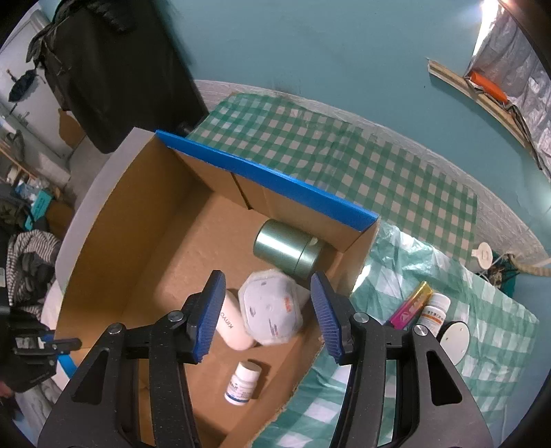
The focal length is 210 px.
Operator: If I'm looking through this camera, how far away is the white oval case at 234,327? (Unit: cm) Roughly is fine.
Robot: 19 cm
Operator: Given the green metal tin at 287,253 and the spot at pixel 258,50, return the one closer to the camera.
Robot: the green metal tin at 287,253
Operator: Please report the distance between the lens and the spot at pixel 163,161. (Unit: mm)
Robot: 210 mm
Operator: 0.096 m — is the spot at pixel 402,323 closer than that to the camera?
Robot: no
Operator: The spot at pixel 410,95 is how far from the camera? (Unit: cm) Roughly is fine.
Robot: 43 cm
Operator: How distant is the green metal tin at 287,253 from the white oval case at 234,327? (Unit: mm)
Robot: 90 mm
